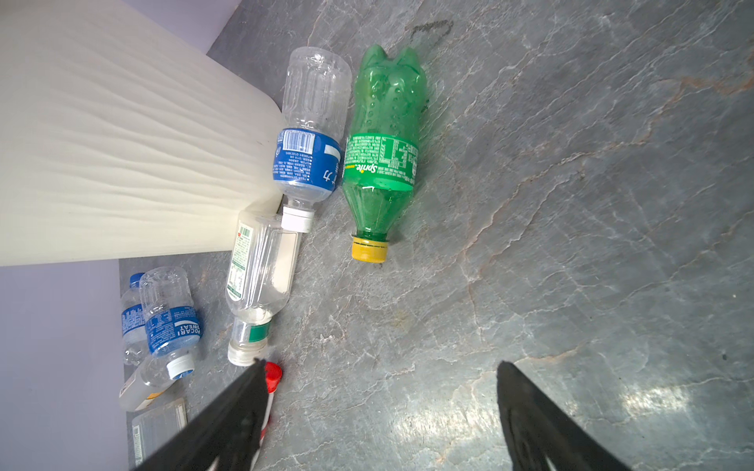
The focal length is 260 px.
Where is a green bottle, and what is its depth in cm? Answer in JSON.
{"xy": [391, 81], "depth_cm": 20.3}
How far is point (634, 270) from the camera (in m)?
0.162
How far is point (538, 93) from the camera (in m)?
0.196
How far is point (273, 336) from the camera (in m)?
0.337
